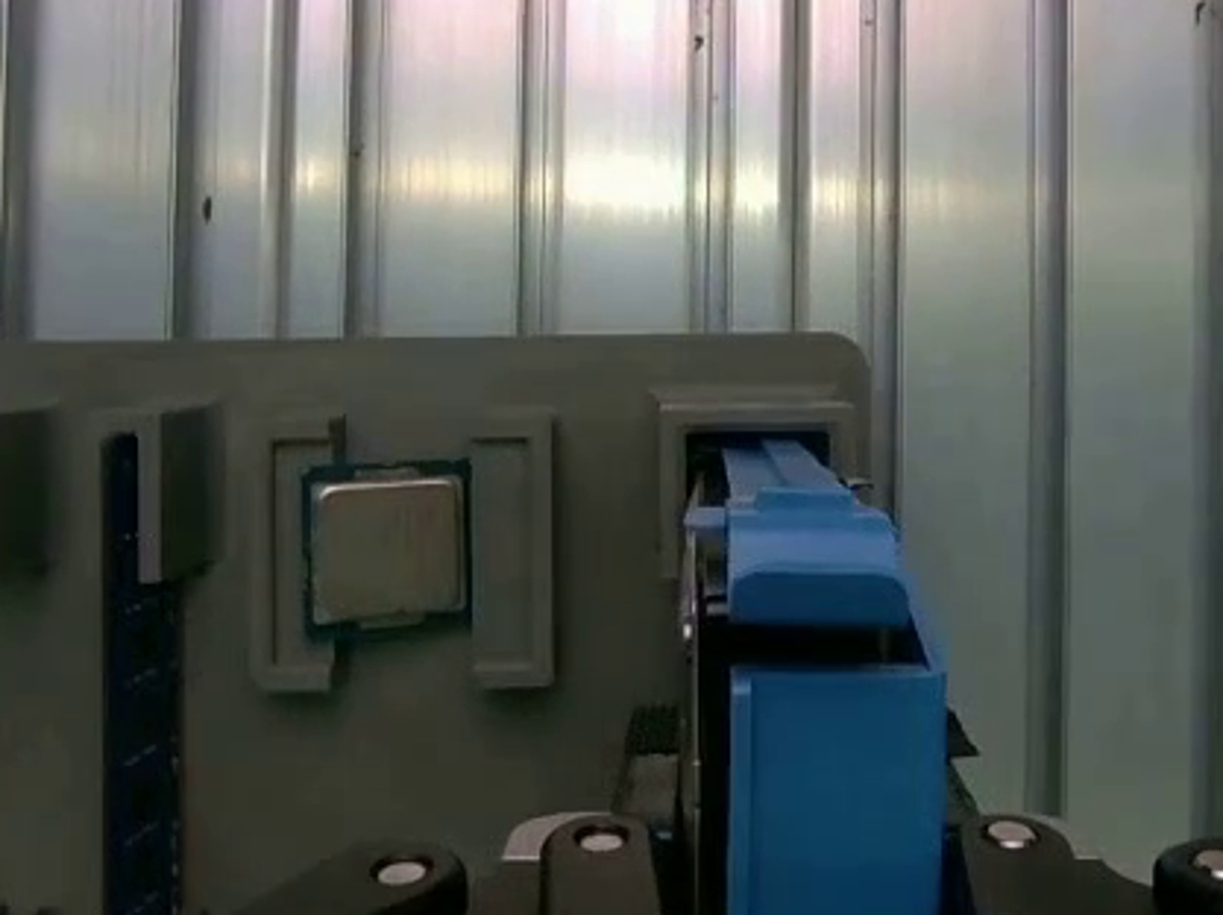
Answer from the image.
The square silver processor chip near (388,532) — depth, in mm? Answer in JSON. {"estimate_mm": 252}
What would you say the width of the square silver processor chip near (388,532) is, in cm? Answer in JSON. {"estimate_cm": 3.1}
